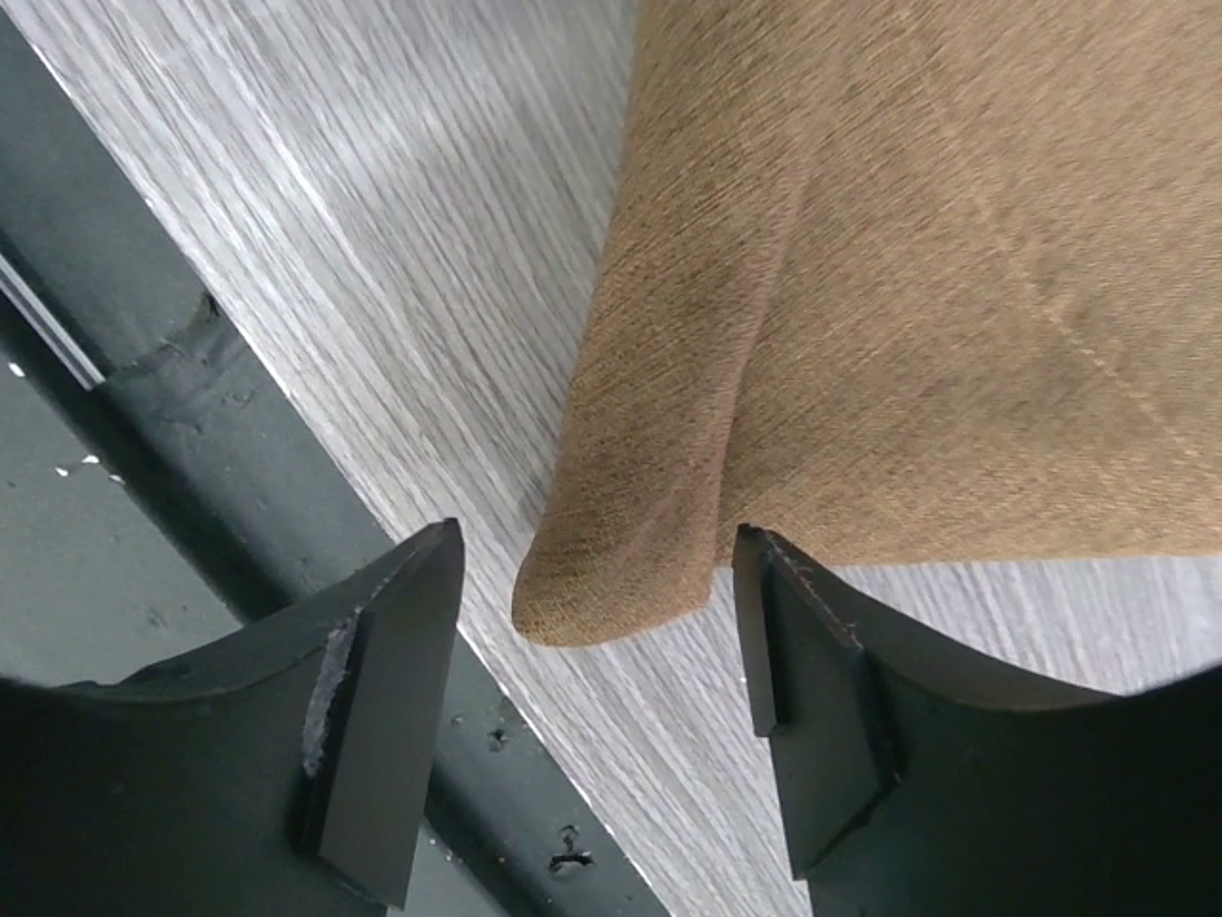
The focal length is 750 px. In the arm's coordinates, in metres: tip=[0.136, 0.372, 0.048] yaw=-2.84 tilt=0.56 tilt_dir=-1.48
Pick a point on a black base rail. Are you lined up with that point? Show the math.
Black base rail: pixel (161, 501)
Going straight down, the gripper lands at: (597, 538)
Gap right in the picture: about -0.099 m
Gap up in the picture: about -0.001 m
Picture right, in the arm's axes = (cos(yaw), sin(yaw)) = (cos(-2.84), sin(-2.84)) = (-0.955, -0.297)
Picture up, in the arm's axes = (-sin(yaw), cos(yaw)) = (0.297, -0.955)
Move = gap right * picture right + gap up * picture up = -0.099 * (-0.955, -0.297) + (-0.001) * (0.297, -0.955) = (0.094, 0.030) m
New position = tip + move = (0.136, 0.372) + (0.094, 0.030) = (0.230, 0.402) m
Distance to move = sqrt(0.094^2 + 0.030^2) = 0.099 m
Lined up (within 0.02 m)? 0.099 >= 0.02, so no
